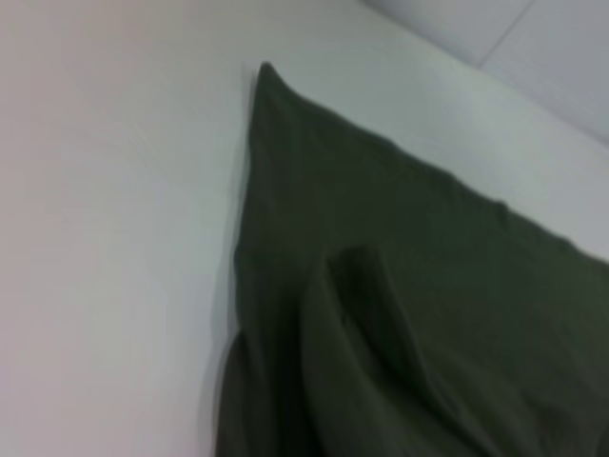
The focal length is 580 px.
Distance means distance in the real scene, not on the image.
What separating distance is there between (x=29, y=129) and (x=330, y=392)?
192mm

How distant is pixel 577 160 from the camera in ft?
2.773

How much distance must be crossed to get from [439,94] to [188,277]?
53.1cm

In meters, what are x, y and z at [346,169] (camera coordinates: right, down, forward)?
(0.037, -0.047, 0.435)

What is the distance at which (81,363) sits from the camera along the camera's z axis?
0.697ft

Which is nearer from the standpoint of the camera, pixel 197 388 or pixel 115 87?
pixel 197 388

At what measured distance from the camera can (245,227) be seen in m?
0.320

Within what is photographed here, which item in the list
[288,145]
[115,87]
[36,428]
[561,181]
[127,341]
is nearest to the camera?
[36,428]

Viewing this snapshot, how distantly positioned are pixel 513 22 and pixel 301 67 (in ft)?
1.650

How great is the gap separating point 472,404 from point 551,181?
0.469 metres

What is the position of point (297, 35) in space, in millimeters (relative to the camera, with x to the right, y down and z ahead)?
(0, -200, 591)

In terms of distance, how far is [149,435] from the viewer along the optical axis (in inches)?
8.15

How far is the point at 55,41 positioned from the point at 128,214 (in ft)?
0.475

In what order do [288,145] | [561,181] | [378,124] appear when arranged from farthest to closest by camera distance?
[561,181] > [378,124] > [288,145]

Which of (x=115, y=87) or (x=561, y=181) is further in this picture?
(x=561, y=181)

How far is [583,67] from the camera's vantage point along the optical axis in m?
0.949

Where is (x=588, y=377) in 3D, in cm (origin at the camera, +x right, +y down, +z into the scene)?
(20.1, 10.0, 40.5)

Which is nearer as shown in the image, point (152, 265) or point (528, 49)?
point (152, 265)

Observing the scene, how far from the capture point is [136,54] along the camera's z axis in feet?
1.293

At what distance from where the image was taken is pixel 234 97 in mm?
425

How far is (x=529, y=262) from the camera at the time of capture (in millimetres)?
489

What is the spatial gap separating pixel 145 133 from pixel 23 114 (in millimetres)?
65

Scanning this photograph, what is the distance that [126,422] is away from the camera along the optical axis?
206 millimetres
